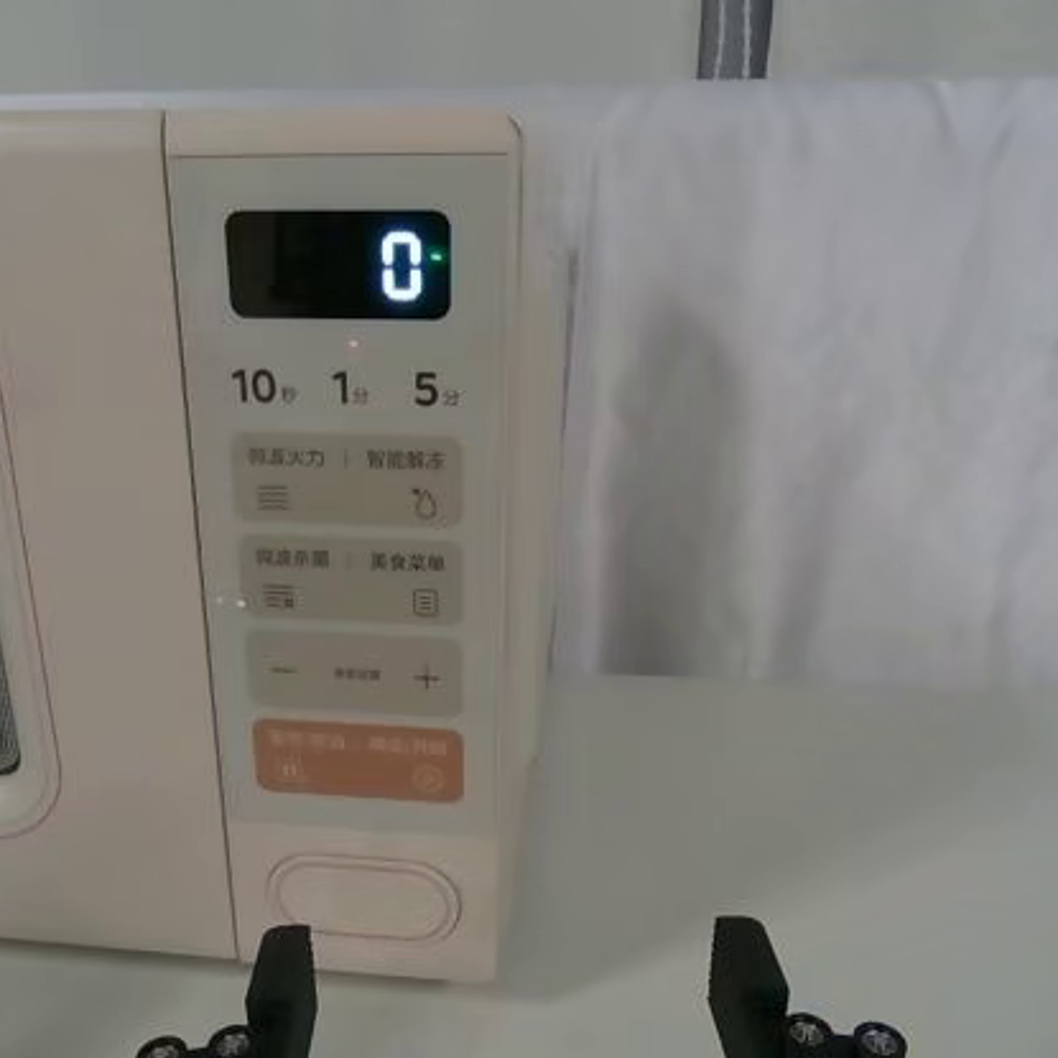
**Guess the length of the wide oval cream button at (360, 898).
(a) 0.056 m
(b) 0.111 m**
a

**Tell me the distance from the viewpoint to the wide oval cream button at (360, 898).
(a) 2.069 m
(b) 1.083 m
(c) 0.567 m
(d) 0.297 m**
d

